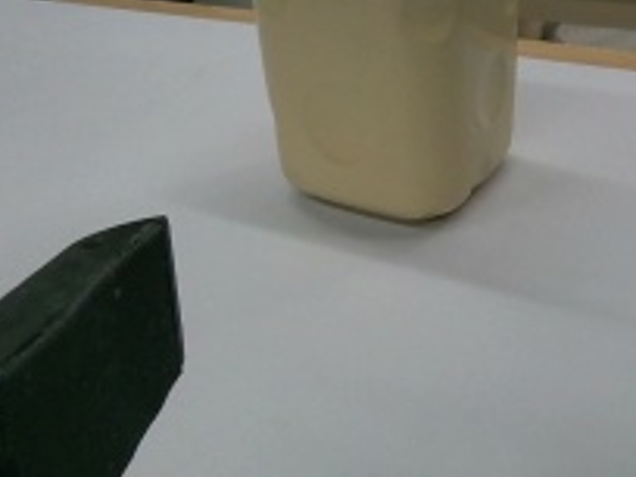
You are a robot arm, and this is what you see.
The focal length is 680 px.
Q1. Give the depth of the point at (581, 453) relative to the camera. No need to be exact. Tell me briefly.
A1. 162 mm.

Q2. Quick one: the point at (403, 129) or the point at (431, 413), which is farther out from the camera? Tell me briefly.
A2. The point at (403, 129).

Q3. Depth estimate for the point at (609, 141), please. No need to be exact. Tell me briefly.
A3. Approximately 296 mm.

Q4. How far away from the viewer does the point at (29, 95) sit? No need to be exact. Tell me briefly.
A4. 426 mm.

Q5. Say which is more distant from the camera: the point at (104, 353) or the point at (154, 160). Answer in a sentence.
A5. That would be the point at (154, 160).

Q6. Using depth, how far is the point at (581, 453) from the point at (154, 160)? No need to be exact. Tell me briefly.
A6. approx 237 mm

